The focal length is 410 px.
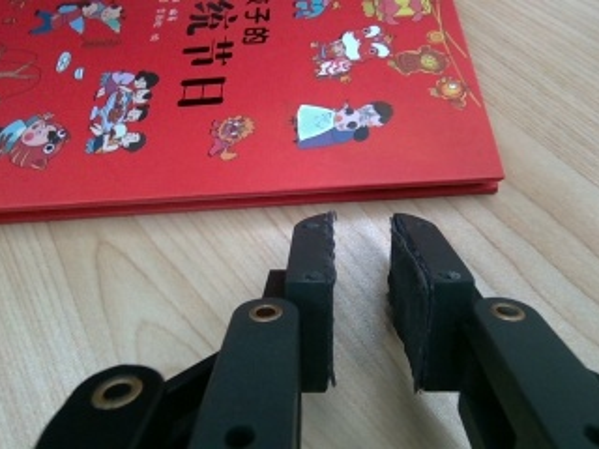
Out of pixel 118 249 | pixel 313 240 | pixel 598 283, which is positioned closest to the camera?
pixel 313 240

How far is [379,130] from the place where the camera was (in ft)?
0.404

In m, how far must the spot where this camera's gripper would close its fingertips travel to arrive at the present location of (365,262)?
0.007

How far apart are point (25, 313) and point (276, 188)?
8.0cm

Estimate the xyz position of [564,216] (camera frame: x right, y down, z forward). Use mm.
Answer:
(79, -3, 115)

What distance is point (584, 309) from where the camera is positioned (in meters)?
0.102

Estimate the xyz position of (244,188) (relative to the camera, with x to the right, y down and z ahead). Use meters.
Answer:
(-0.016, -0.011, 0.119)

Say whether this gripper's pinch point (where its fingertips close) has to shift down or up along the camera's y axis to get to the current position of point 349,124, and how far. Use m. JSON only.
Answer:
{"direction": "up", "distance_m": 0.037}

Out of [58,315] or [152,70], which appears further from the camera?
[152,70]

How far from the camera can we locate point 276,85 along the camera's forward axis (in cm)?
13.5

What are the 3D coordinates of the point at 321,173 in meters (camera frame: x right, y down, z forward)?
(0.006, -0.015, 0.119)

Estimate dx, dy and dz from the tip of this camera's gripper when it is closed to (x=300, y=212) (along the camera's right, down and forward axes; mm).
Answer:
(-17, -10, 14)

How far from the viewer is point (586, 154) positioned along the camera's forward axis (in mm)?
123

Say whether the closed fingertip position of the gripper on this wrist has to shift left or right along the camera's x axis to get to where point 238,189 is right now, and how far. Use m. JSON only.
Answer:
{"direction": "left", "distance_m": 0.034}

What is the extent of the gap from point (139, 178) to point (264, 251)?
43 mm

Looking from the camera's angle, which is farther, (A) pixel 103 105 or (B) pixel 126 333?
(A) pixel 103 105

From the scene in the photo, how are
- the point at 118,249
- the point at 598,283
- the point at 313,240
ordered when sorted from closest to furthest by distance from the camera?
1. the point at 313,240
2. the point at 598,283
3. the point at 118,249

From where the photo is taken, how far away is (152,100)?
0.138 meters

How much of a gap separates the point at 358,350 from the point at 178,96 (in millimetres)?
99

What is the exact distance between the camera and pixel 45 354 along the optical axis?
11.4 centimetres

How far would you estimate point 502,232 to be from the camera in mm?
115

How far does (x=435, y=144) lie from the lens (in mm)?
119

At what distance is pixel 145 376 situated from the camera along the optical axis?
0.059 metres

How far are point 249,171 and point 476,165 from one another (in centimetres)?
6.6

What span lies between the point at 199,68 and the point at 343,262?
8.4 cm

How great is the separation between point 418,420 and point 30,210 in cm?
12.4

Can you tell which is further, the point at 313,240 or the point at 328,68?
the point at 328,68
